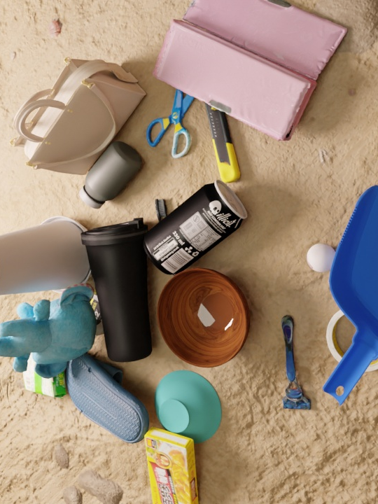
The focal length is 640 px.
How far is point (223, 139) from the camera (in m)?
0.941
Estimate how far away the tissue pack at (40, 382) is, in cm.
114.2
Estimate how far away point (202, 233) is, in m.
0.907
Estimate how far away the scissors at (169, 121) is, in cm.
98.0
